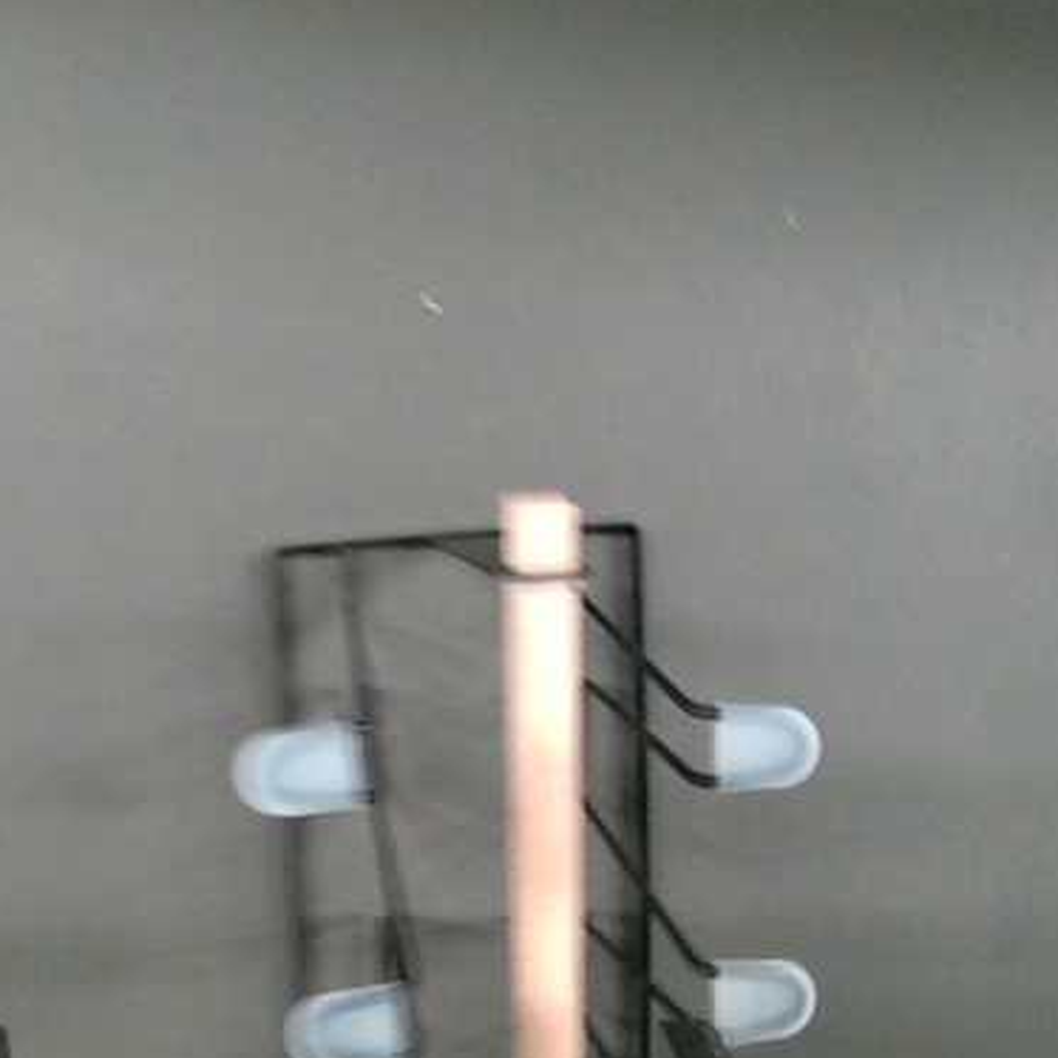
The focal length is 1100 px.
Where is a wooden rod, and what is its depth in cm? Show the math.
Location: (540, 523)
Endpoints: (510, 920), (581, 920)
Size in the image = 581 - 510 = 71 px
Real size ≈ 1.4 cm
Depth = focal length × real size / size in the image = 1100 × 1.4 / 71 = 21.7 cm
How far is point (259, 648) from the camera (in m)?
0.39
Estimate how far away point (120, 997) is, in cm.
40.7
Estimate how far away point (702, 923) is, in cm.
42.1
